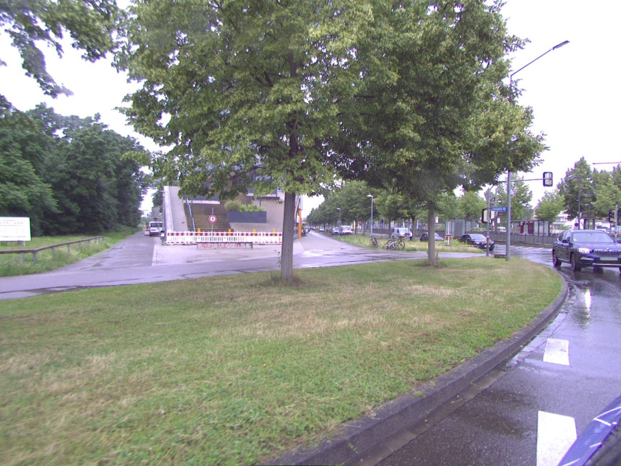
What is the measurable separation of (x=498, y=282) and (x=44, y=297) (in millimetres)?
11320

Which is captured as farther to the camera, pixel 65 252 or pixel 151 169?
pixel 65 252

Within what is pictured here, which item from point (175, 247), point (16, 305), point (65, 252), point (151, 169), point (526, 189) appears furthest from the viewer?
point (526, 189)

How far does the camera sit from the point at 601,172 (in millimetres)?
63828

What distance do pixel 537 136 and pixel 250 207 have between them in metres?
29.4

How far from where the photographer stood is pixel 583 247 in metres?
15.6

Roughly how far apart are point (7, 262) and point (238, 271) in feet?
24.4

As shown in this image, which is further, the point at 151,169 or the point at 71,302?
the point at 151,169

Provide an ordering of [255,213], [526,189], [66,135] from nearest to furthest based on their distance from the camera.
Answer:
[255,213]
[526,189]
[66,135]

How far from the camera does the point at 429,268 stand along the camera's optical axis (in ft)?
54.3

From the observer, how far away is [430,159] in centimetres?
1018

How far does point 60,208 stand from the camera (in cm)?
4672

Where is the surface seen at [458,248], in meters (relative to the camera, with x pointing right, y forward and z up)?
(11.34, 30.00, -1.17)

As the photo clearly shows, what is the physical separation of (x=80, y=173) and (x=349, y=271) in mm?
47149

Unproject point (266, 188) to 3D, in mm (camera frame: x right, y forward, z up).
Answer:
(-898, 7825, 874)

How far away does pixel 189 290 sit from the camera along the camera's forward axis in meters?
9.59

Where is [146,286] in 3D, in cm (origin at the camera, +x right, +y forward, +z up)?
(-421, 971, -132)

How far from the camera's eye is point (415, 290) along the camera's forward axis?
9.82m

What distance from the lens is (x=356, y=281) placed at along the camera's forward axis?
39.5ft

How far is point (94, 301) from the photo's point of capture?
7.84m

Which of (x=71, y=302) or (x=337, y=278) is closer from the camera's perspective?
(x=71, y=302)

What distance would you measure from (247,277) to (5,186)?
3349cm

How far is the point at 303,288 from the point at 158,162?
4.71m
